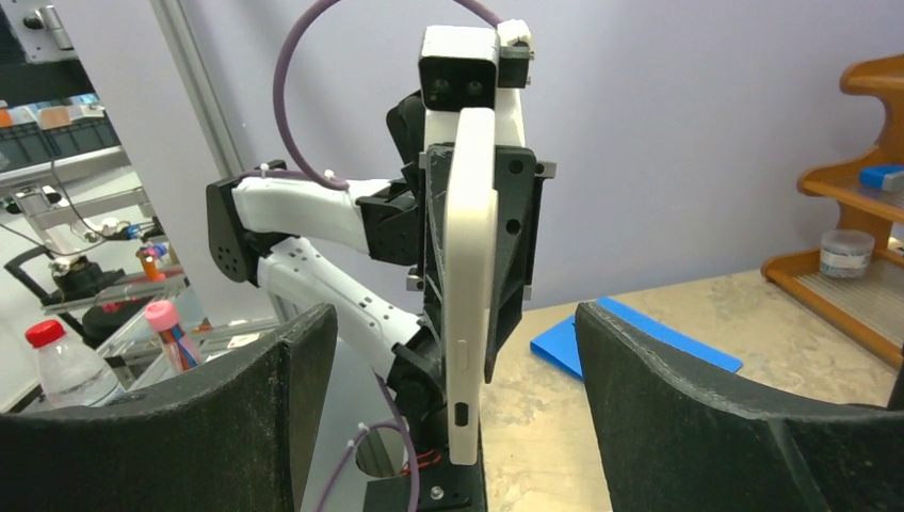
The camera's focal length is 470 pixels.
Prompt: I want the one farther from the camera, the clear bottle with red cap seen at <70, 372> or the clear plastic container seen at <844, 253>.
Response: clear plastic container

